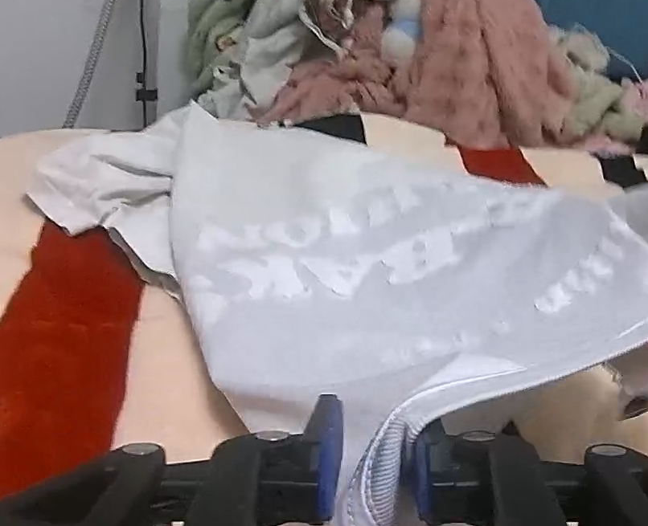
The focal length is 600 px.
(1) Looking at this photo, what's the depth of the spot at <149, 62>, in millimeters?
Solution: The depth is 1307 millimeters.
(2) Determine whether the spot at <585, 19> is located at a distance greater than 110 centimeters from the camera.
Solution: Yes
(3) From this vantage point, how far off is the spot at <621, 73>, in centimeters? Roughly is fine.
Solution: About 166 centimeters from the camera.
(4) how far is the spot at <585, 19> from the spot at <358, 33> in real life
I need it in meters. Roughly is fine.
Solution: It's about 0.99 meters.
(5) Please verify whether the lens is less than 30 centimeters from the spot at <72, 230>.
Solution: No
